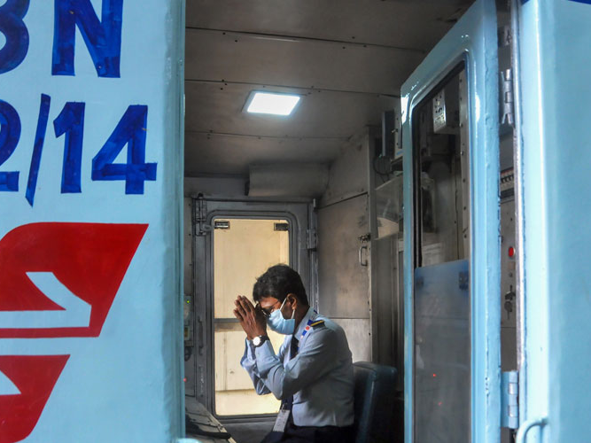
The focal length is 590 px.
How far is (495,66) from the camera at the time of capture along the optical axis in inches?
64.6

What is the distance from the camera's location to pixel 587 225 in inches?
59.0

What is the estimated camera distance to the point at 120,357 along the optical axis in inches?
49.6

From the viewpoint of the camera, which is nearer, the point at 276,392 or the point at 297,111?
the point at 276,392

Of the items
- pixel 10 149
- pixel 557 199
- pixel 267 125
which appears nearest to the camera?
pixel 10 149

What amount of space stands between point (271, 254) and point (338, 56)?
3605 mm

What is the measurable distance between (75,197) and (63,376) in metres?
0.38

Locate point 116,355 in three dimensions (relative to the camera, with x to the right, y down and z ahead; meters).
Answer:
(-0.38, 0.29, 1.26)

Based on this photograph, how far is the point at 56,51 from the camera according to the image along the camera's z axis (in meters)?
1.31

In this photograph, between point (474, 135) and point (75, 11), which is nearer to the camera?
point (75, 11)

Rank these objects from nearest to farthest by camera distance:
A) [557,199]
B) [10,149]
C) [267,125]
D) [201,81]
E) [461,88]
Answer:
[10,149], [557,199], [461,88], [201,81], [267,125]

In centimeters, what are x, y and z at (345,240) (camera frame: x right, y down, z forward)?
(42, 16, 503)

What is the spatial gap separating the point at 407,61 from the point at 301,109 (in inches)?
38.3

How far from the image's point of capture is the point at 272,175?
17.8ft

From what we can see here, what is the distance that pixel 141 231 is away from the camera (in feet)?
4.23

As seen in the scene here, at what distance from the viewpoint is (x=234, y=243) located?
6.59 metres

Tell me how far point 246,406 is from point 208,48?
14.4ft

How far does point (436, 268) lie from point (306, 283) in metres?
3.56

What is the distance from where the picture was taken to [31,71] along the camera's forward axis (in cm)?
129

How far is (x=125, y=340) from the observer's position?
126 centimetres

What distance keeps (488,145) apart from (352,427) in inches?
87.4

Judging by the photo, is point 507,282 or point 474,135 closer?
point 474,135

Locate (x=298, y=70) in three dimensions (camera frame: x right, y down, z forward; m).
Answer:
(0.02, -0.93, 3.66)
